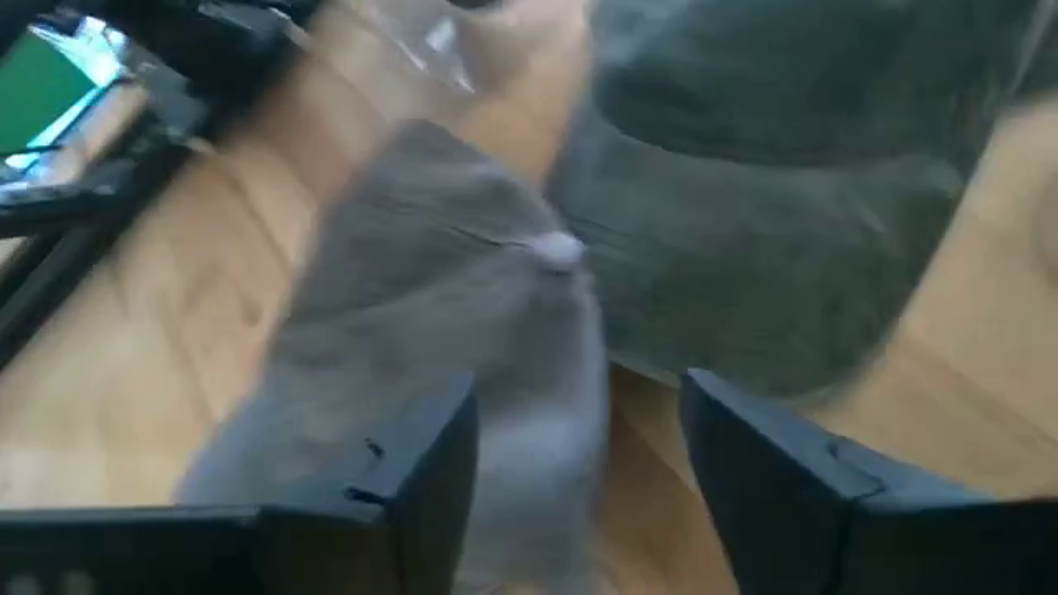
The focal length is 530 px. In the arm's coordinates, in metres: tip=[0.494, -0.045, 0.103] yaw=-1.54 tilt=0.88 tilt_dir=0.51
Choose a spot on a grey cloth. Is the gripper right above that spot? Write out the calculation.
Grey cloth: pixel (447, 286)
Going straight down, the gripper lands at: (702, 443)
Gap right in the image ≈ -0.067 m
Gap up in the image ≈ 0.050 m
Image right, in the arm's axes = (cos(yaw), sin(yaw)) = (cos(-1.54), sin(-1.54)) = (0.031, -1.000)
Image up, in the arm's axes = (-sin(yaw), cos(yaw)) = (1.000, 0.031)
Move = gap right · image right + gap up · image up = -0.067 · (0.031, -1.000) + 0.050 · (1.000, 0.031) = (0.048, 0.069) m
New position = tip + move = (0.494, -0.045) + (0.048, 0.069) = (0.542, 0.024) m
Length of the move = √(0.048² + 0.069²) = 0.084 m
Lined up (within 0.02 m)? 0.084 ≥ 0.02, so no
